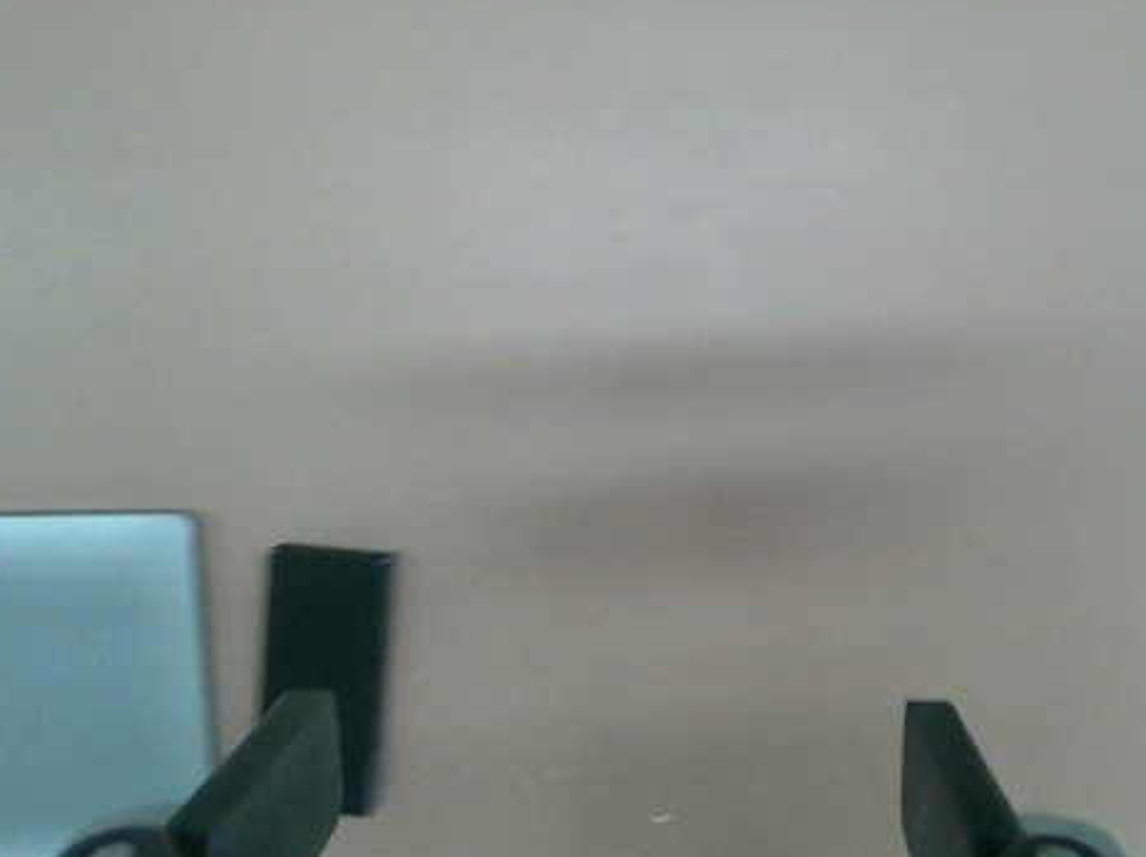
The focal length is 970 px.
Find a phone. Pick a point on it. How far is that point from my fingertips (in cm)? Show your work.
Where the fingertips would meet: pixel (631, 721), depth ≈ 16.4 cm
Phone: pixel (329, 644), depth ≈ 55.1 cm
Ahead = object depth - fingertip depth = 55.1 - 16.4 = 38.7 cm
Right of the fingertips ≈ -19.9 cm
Down from the fingertips ≈ 9.7 cm
Distance = sqrt(ahead^2 + right^2 + down^2) = sqrt(38.7^2 + (-19.9)^2 + 9.7^2) = 44.6 cm
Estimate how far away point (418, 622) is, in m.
0.560
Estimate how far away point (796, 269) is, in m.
0.542
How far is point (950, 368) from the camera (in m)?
0.550
